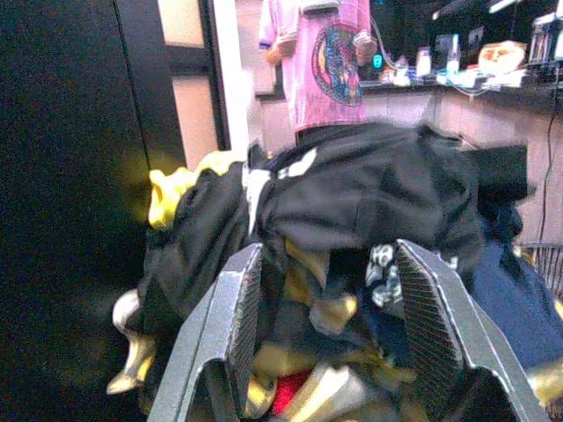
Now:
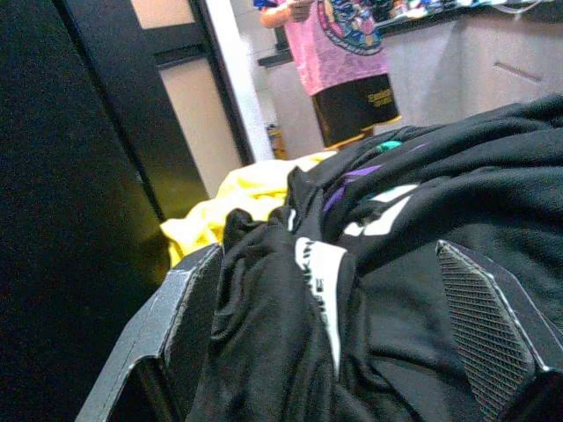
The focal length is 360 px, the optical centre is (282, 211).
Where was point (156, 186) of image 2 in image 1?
[151, 151]
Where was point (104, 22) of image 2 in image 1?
[140, 28]
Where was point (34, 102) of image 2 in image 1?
[88, 66]
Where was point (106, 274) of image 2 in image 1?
[106, 194]
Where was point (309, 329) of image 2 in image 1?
[234, 210]
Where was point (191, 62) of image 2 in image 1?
[196, 78]
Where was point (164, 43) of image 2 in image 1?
[175, 59]
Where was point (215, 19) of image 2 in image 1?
[223, 50]
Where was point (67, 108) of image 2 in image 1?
[105, 76]
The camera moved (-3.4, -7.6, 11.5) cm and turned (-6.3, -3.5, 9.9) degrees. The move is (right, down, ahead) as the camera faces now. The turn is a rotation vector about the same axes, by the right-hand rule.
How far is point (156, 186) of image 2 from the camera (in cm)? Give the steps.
In image 1: (151, 151)
Lens distortion: small
Corrected for the turn = (151, 151) rotated by (6.3, 3.5, -9.9) degrees = (161, 133)
Parallax in y = 133 − 186 = -53 px
Pixels from centre = 133 − 211 = -78 px
Depth = (focal length × move down − pixels from centre × move ahead) ÷ parallax = (360 × (-7.6) − (-78) × 11.5) ÷ (-53) = (-2736 − (-897)) ÷ (-53) = -1839 ÷ (-53) = 34.7 cm
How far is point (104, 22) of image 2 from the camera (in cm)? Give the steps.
In image 1: (140, 28)
Lens distortion: small
Corrected for the turn = (140, 28) rotated by (6.3, 3.5, -9.9) degrees = (124, 8)
Parallax in x = 124 − 104 = 20 px
Pixels from centre = 124 − 282 = -158 px
Depth = (focal length × move right − pixels from centre × move ahead) ÷ parallax = (360 × (-3.4) − (-158) × 11.5) ÷ 20 = (-1224 − (-1817)) ÷ 20 = 593 ÷ 20 = 29.6 cm
